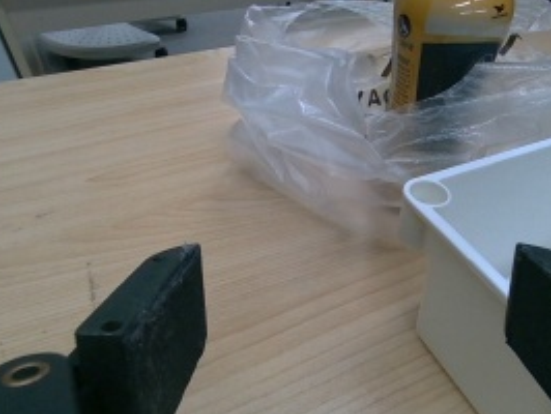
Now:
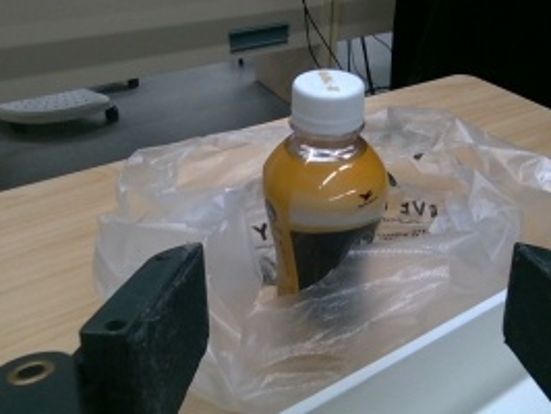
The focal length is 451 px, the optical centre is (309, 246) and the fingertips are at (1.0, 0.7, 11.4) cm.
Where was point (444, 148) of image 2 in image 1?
[539, 29]
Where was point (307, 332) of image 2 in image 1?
[437, 127]
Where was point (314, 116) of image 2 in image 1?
out of view
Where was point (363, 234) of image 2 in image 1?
[486, 55]
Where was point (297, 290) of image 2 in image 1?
[418, 101]
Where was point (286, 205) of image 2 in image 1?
[424, 13]
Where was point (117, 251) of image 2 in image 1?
[251, 65]
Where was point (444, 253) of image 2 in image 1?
out of view
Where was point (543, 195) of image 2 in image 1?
out of view
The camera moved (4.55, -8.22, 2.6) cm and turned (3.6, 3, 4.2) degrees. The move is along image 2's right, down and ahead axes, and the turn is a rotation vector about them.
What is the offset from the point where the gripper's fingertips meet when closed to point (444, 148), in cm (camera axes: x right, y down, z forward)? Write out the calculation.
Match in image 1: (539, 29)
Lens distortion: small
With the camera's turn undone = (539, 29) rotated by (-3.6, -3, -4.2) degrees = (490, 53)
Parallax in y = 53 - 148 = -95 px
Pixels from centre = 53 - 246 = -193 px
Depth = (focal length * move down - pixels from centre * move ahead) / parallax = (451 * (-8.22) - (-193) * 2.6) / (-95) = (-3707.22 - (-501.8)) / (-95) = -3205.42 / (-95) = 33.7 cm
Right of the camera = (x - centre x) * depth / focal length = (444 - 309) * 33.7 / 451 = 10.1 cm
Down from the camera = (y - centre y) * depth / focal length = (148 - 246) * 33.7 / 451 = -7.3 cm
Offset = (right, down, depth) - fingertips = (10.1, -7.3, 33.7) - (1.0, 0.7, 11.4) = (9.1, -8.0, 22.3) cm
Would closing now pinch that exact spot? no
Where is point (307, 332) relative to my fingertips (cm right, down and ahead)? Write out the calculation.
Match in image 1: (437, 127)
Lens distortion: small
With the camera's turn undone = (437, 127) rotated by (-3.6, -3, -4.2) degrees = (402, 150)
Parallax in y = 150 - 332 = -182 px
Pixels from centre = 150 - 246 = -96 px
Depth = (focal length * move down - pixels from centre * move ahead) / parallax = (451 * (-8.22) - (-96) * 2.6) / (-182) = (-3707.22 - (-249.6)) / (-182) = -3457.62 / (-182) = 19.0 cm
Right of the camera = (x - centre x) * depth / focal length = (307 - 309) * 19.0 / 451 = -0.1 cm
Down from the camera = (y - centre y) * depth / focal length = (332 - 246) * 19.0 / 451 = 3.6 cm
Offset = (right, down, depth) - fingertips = (-0.1, 3.6, 19.0) - (1.0, 0.7, 11.4) = (-1.1, 2.9, 7.6) cm
Would closing now pinch that exact spot? no
